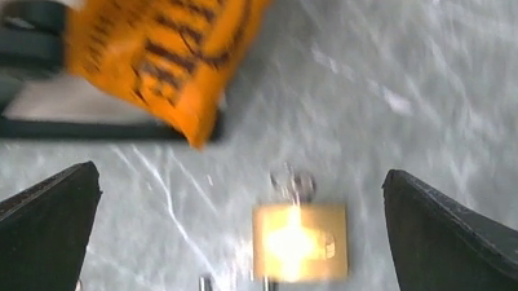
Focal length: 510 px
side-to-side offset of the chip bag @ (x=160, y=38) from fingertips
left by 0.06 metres
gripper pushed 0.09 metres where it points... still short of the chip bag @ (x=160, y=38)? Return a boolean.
true
